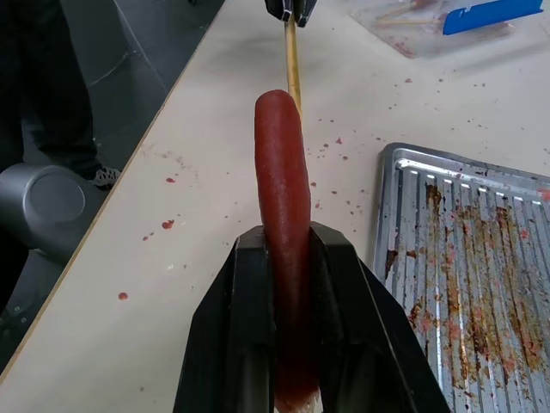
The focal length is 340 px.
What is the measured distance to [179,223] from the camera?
21.0 centimetres

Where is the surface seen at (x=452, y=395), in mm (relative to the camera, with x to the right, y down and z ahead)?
(88, 92, 162)

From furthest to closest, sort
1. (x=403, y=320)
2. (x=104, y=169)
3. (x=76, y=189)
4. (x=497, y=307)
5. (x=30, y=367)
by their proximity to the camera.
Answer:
(x=104, y=169)
(x=76, y=189)
(x=497, y=307)
(x=30, y=367)
(x=403, y=320)

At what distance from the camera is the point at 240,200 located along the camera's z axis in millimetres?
225

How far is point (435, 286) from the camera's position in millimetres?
196

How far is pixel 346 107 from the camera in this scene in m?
0.295

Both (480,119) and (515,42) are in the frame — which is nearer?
(480,119)

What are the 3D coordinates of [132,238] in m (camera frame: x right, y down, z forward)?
(-0.082, 0.020, 0.202)

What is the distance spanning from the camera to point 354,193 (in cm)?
23.6

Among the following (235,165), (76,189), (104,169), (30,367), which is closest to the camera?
(30,367)

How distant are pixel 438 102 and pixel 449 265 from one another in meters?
0.178

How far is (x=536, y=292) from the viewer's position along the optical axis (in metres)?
0.200

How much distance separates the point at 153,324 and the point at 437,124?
273mm

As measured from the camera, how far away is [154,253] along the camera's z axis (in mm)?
196

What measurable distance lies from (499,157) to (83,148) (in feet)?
3.523

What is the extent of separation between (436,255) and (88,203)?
349mm

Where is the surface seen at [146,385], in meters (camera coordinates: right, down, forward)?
(-0.057, 0.082, 0.153)

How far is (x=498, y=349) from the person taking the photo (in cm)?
17.7

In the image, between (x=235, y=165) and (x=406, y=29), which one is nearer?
(x=235, y=165)

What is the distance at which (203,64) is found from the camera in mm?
321

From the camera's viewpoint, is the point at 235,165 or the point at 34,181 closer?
the point at 235,165

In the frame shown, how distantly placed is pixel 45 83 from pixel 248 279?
3.210 feet

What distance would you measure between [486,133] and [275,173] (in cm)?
27.9
